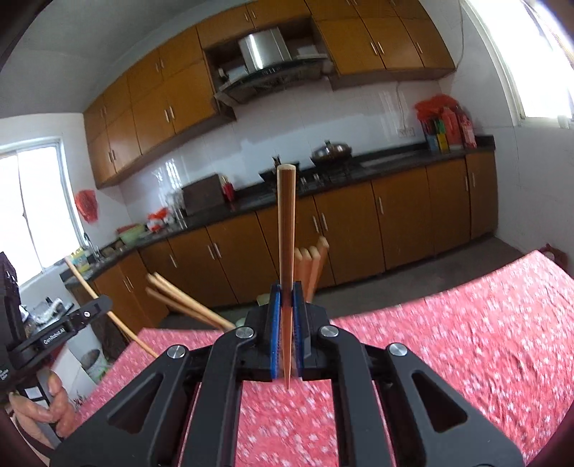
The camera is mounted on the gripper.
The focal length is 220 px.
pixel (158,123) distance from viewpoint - 146 cm
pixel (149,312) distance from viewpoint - 155 cm
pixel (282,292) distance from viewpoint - 11 cm
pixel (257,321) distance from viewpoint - 9 cm
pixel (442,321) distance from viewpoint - 32 cm
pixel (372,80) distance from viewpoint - 142 cm
